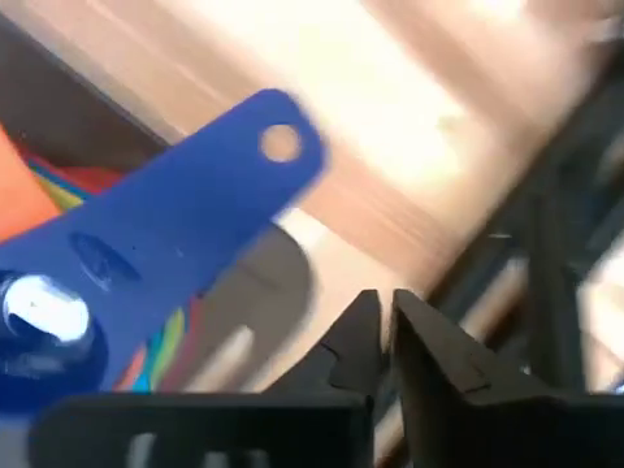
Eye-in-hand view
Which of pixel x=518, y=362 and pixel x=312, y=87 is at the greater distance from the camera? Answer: Pixel x=518, y=362, by depth.
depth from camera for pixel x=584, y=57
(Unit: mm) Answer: It's roughly 213 mm from the lens.
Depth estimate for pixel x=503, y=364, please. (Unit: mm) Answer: 66 mm.
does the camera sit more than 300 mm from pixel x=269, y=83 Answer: no
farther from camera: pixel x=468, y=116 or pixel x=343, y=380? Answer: Farther: pixel x=468, y=116
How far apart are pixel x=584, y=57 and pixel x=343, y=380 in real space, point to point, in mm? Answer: I get 235 mm.
